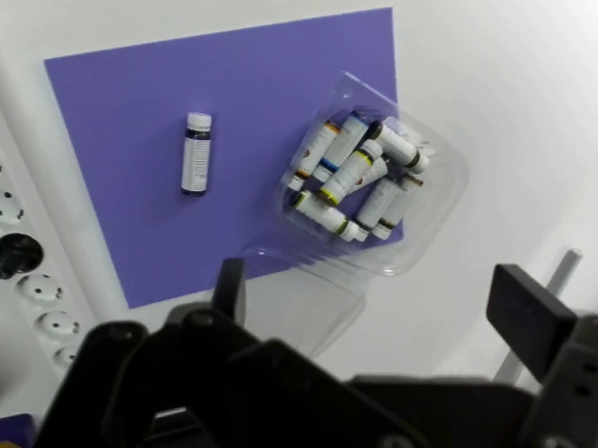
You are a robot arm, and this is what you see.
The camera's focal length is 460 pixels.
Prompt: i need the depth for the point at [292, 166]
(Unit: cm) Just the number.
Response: 47.0

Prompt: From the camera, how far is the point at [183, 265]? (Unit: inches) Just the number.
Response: 19.3

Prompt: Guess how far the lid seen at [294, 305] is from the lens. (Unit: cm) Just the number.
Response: 55.1

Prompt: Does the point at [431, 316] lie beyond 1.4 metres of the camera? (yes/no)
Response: no

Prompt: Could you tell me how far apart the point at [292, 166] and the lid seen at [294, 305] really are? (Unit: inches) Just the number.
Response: 6.9

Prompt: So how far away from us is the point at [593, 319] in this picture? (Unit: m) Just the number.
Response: 0.121

